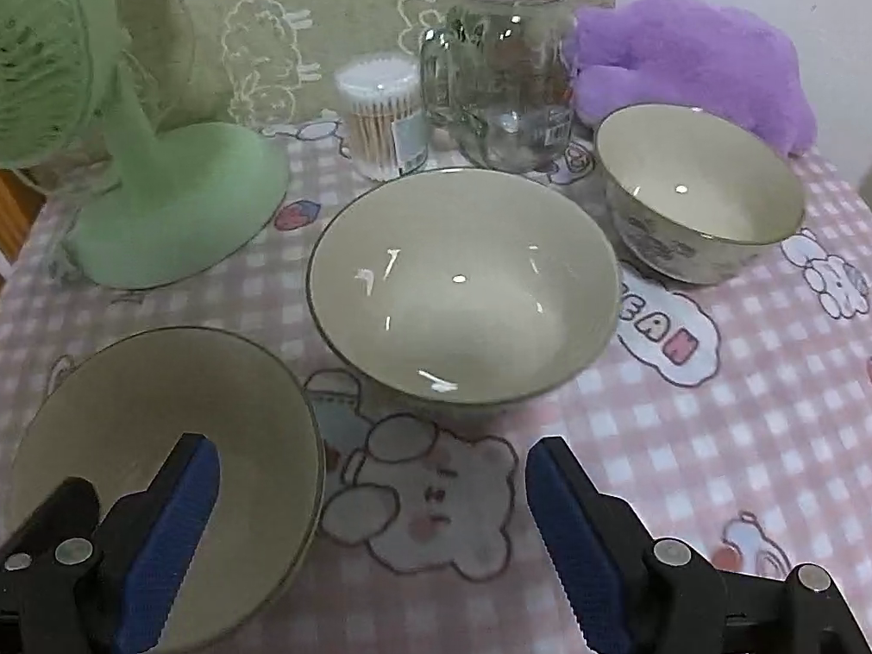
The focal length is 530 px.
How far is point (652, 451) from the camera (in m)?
0.214
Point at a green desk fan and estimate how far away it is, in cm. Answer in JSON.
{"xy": [169, 208], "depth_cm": 33.8}
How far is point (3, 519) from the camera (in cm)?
22.6
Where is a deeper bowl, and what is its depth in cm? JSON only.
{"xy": [461, 278], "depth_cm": 25.6}
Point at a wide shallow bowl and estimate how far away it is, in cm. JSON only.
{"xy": [151, 397], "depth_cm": 20.1}
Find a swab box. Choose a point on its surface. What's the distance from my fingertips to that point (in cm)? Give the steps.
Where the fingertips would meet: at (375, 454), depth ≈ 12.9 cm
Swab box: at (379, 114), depth ≈ 31.7 cm
Forward = object depth − fingertip depth = 31.7 − 12.9 = 18.8 cm
Right of the fingertips ≈ 0.5 cm
Down from the fingertips ≈ -15.7 cm
Total distance = √(forward² + right² + down²) = √(18.8² + 0.5² + (-15.7)²) = 24.5 cm
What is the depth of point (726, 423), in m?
0.215
